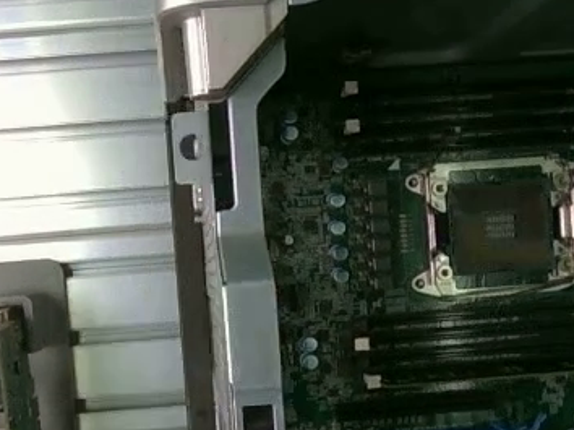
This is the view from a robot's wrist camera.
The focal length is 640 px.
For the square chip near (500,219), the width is 5.8 centimeters.
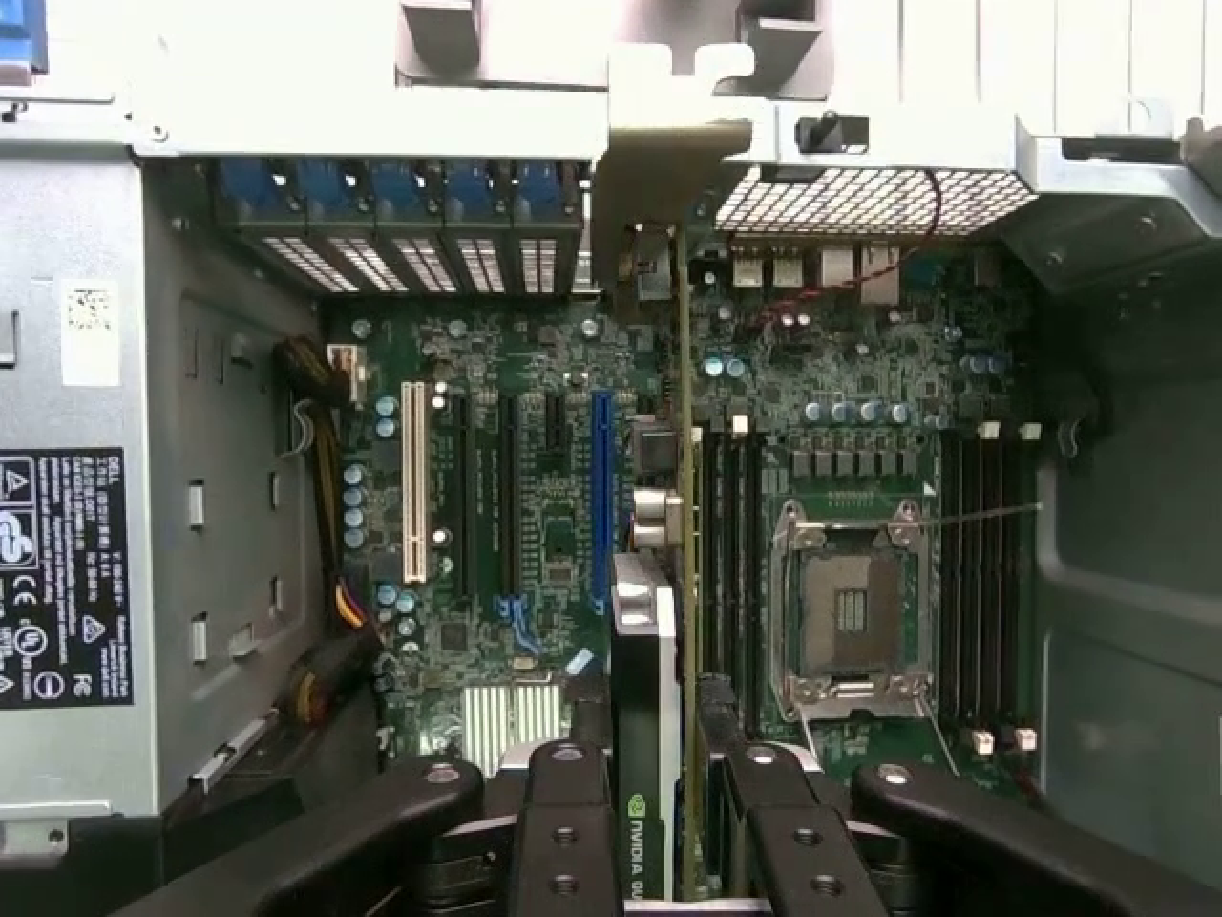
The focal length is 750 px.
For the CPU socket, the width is 7.7 centimeters.
